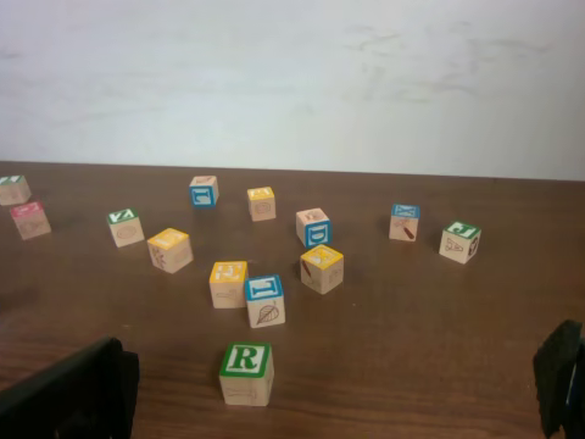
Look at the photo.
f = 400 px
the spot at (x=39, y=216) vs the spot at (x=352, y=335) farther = the spot at (x=39, y=216)
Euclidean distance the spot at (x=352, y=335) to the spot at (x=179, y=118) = 45.2 cm
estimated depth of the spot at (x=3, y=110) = 66.9 cm
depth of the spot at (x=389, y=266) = 40.7 cm
